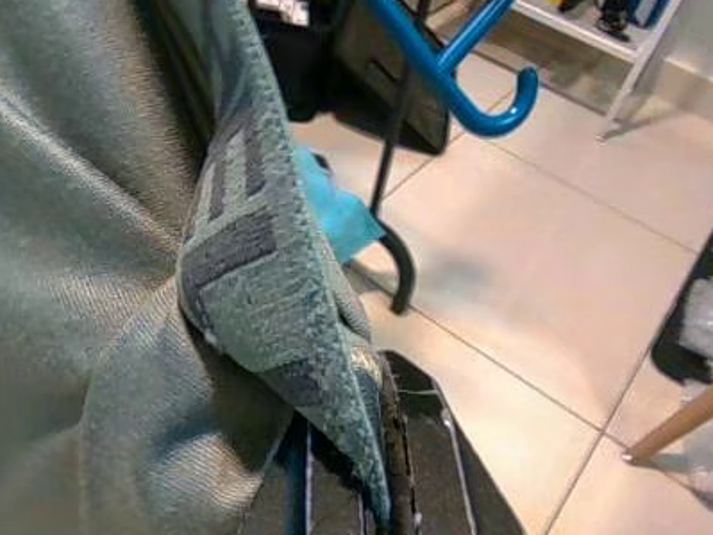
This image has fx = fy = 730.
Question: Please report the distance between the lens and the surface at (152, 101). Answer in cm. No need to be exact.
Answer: I'd estimate 10 cm.

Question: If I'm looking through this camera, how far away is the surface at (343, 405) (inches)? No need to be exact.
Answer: 3 in from the camera.

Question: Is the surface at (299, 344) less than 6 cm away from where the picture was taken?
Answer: Nope.

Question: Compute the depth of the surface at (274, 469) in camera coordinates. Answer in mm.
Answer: Depth: 76 mm.

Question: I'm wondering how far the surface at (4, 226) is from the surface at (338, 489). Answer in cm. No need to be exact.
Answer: Roughly 7 cm in a straight line.

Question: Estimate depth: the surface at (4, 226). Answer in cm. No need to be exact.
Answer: About 11 cm from the camera.

